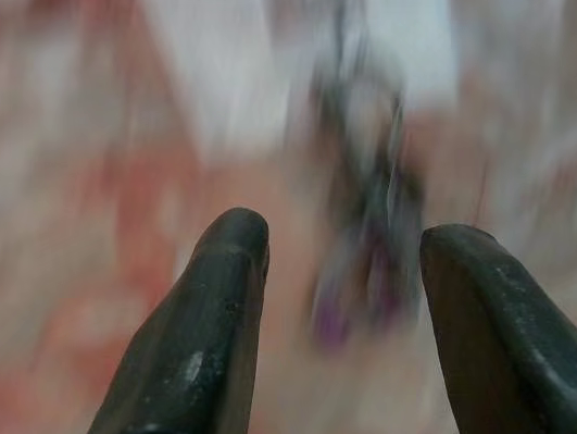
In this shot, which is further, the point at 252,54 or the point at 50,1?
the point at 252,54

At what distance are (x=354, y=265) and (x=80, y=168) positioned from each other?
0.364ft

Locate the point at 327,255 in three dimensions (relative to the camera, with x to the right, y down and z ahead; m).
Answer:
(0.016, 0.016, 0.182)

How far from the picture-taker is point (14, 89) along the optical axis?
12.8 centimetres

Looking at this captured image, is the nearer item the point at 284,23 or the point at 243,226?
the point at 243,226

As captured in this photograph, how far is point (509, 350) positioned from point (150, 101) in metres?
0.121

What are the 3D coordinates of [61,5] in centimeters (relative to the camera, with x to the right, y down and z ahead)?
(-6.2, -5.8, 12.3)

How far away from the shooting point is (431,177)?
0.604 ft

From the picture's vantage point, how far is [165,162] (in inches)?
5.84

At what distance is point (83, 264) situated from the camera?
15.3cm

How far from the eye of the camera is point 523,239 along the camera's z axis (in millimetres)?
218

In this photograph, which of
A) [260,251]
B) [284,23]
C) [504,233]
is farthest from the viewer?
[504,233]

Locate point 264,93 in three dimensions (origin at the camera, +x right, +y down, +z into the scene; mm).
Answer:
(-8, -42, 148)

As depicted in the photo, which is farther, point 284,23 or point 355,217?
point 355,217

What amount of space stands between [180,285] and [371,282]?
13.8cm

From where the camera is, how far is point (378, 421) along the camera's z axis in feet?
0.779

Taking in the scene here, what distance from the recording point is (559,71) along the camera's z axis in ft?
0.605

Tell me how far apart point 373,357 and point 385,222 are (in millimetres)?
74

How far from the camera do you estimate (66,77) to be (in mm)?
131

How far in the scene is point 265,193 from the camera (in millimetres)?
163

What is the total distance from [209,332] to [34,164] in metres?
0.106

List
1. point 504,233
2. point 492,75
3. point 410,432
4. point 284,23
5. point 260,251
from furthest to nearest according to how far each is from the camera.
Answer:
point 410,432
point 504,233
point 492,75
point 284,23
point 260,251

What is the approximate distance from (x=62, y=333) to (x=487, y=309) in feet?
0.482
